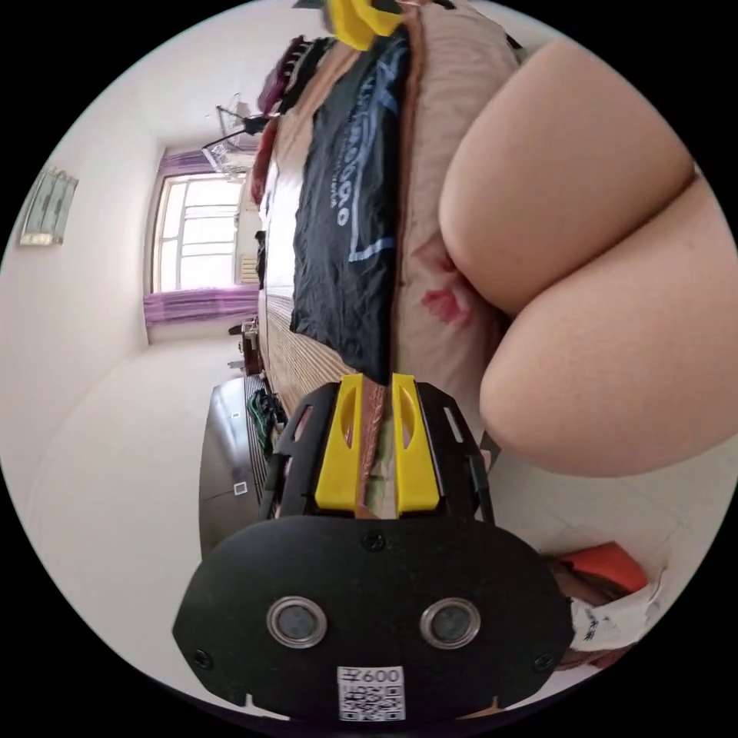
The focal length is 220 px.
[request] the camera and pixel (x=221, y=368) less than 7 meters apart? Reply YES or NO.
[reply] YES
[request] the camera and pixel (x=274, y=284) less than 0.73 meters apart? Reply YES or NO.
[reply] NO
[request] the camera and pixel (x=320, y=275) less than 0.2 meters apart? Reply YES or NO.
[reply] NO
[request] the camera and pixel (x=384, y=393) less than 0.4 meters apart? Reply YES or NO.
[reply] YES
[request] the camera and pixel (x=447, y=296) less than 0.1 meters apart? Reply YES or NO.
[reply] NO
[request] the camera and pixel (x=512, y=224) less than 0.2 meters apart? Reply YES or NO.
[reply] YES
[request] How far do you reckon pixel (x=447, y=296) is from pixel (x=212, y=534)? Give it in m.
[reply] 1.742
